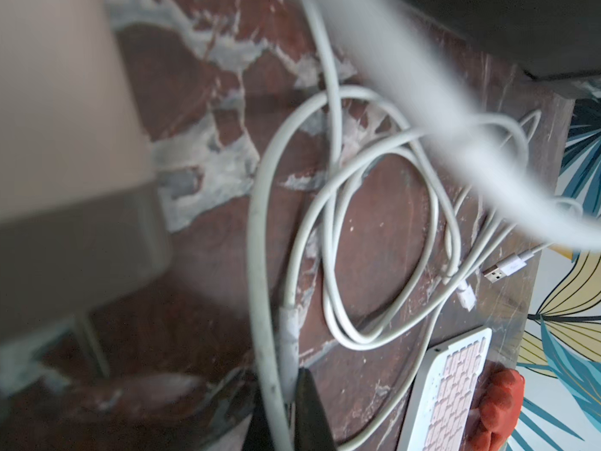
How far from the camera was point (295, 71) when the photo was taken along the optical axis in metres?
0.080

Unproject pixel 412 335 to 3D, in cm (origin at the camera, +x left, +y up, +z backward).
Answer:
(-6.5, -6.0, -17.3)

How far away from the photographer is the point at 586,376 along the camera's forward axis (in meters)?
0.481

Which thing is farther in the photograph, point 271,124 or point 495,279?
point 495,279

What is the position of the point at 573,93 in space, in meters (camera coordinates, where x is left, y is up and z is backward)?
(-0.236, 0.107, -0.258)

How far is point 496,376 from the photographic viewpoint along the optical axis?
0.358 metres

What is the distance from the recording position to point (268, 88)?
7.5 centimetres

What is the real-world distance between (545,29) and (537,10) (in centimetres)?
2.6

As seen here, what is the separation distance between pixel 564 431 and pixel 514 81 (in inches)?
23.68

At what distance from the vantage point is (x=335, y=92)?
8.7 centimetres

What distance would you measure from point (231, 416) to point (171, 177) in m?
0.071

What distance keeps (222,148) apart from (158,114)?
0.016 meters

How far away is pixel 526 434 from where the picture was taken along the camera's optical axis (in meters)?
0.565

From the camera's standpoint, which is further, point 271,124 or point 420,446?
point 420,446

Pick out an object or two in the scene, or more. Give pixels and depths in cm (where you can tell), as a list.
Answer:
- loose USB plug [499, 270]: 27.5 cm
- white cable [257, 239]

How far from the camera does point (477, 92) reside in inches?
6.59

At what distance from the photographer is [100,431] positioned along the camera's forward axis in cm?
6.3

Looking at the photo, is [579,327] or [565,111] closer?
[565,111]
